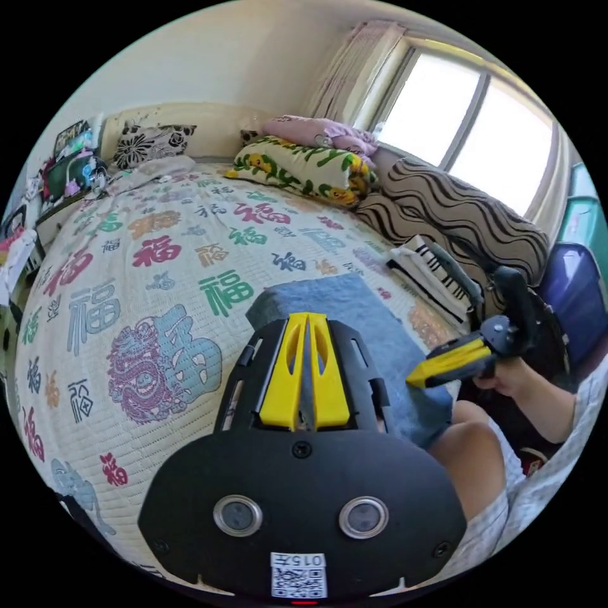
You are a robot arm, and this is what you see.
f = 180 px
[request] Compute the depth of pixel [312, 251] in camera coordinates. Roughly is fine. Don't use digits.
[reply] Nineteen inches.
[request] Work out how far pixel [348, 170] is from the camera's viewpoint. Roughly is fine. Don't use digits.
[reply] Twenty-eight inches.
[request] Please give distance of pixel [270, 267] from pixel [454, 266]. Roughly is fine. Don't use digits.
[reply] Twenty-five inches.
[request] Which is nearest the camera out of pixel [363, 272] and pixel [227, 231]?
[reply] Pixel [227, 231].
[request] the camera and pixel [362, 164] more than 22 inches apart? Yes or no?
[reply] Yes.
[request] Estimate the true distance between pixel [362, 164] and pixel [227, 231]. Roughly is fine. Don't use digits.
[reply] Thirty-four inches.
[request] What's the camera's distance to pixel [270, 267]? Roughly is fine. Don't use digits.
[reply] Fifteen inches.
